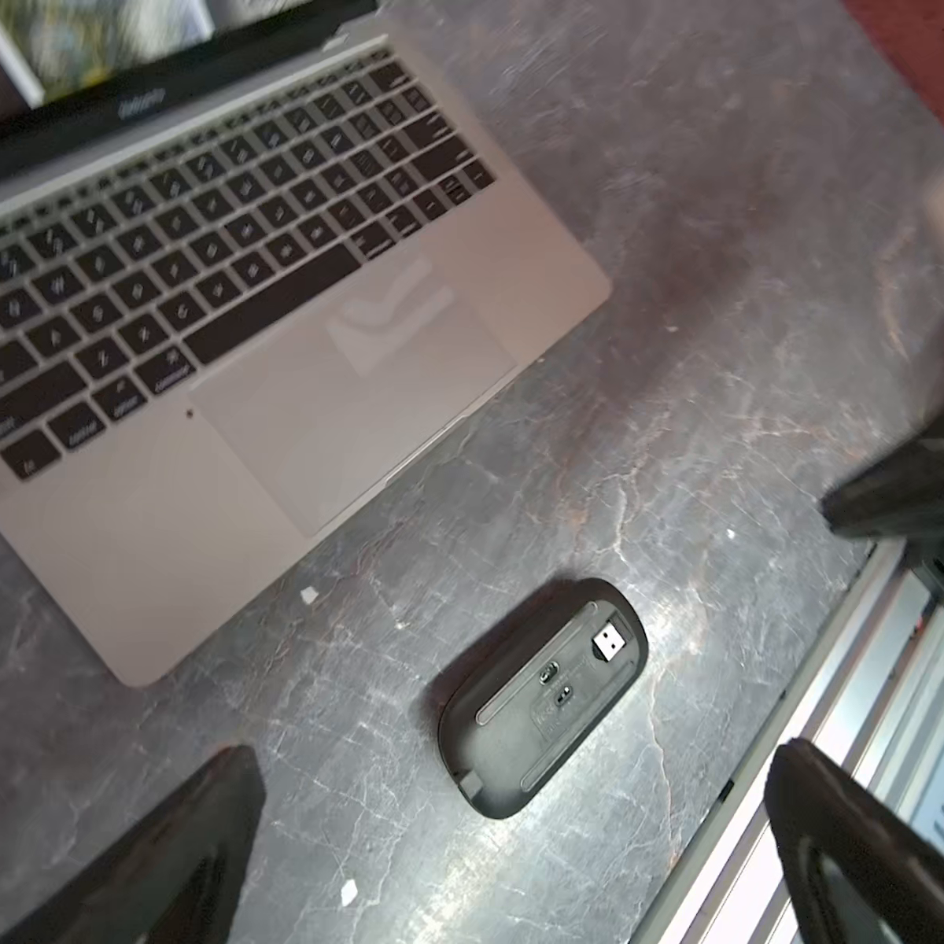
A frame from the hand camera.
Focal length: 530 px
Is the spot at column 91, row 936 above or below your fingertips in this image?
below
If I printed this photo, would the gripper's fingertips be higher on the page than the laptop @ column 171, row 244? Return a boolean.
false
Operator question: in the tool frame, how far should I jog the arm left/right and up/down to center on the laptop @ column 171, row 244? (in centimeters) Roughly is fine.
left: 17 centimeters; up: 6 centimeters
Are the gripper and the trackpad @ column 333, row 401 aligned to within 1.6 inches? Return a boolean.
false
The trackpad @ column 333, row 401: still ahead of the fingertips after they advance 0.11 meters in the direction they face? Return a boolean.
true
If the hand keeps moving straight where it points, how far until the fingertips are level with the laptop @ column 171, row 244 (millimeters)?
around 212 millimeters
